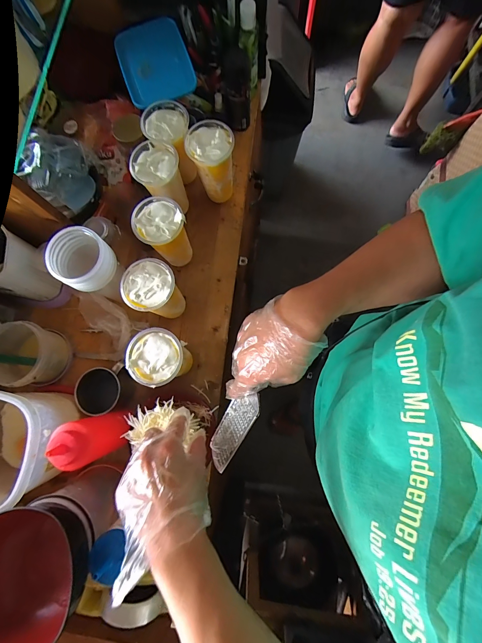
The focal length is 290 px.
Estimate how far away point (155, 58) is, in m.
0.595
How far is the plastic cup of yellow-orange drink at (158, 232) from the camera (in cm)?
56.3
